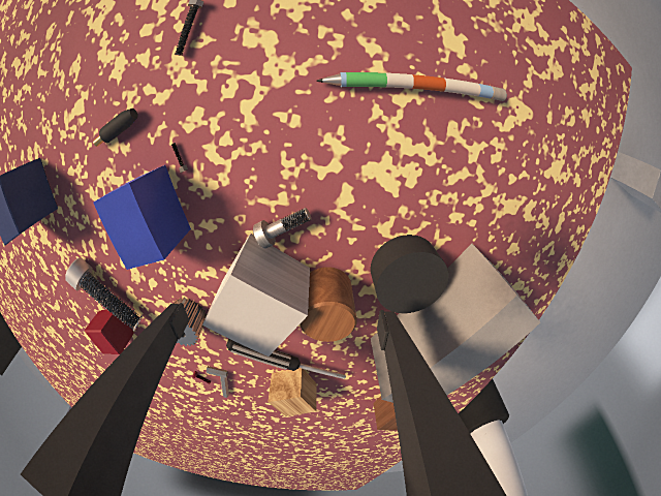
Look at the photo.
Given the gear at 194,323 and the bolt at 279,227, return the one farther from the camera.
the gear

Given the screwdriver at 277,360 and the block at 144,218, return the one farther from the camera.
the screwdriver

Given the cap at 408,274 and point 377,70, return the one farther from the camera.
the cap at 408,274

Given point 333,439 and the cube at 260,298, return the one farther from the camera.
point 333,439

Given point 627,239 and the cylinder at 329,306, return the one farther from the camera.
point 627,239

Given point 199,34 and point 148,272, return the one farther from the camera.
point 148,272

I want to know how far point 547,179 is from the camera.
142 millimetres

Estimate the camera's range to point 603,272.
1340 millimetres

